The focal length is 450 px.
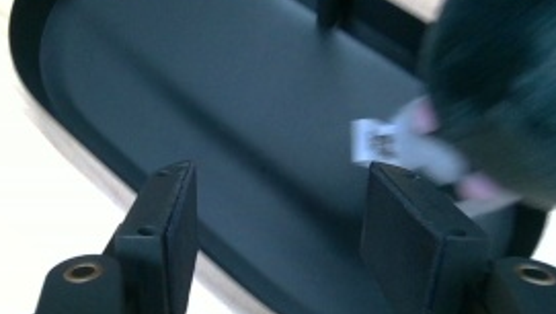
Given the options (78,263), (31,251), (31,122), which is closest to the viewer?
(78,263)

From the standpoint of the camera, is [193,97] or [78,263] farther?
[193,97]

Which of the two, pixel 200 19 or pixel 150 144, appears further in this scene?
pixel 200 19

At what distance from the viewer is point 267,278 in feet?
0.717

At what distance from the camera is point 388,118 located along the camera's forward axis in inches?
9.48

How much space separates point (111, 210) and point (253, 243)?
79 mm

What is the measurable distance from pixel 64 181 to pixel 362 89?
17.1 cm

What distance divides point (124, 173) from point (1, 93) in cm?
10.0

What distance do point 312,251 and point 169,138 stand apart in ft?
0.323

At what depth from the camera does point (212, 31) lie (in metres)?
0.262

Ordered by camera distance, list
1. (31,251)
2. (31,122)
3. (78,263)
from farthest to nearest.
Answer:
1. (31,122)
2. (31,251)
3. (78,263)

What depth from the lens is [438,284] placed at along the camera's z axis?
0.245ft

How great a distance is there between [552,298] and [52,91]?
265 millimetres

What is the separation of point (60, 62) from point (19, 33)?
0.026m

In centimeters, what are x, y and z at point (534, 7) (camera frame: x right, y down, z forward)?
(5.7, -3.3, 10.5)

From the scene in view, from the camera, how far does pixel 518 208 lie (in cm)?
22.3

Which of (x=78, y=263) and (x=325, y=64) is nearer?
(x=78, y=263)

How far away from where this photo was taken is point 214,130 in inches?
9.58

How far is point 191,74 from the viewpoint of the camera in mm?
254

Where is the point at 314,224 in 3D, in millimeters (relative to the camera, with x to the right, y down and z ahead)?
(18, 34, 225)

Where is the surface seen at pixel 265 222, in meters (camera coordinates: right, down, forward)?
(-0.007, 0.034, 0.227)

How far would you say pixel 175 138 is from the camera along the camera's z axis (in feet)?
0.797

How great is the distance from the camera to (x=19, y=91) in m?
0.260
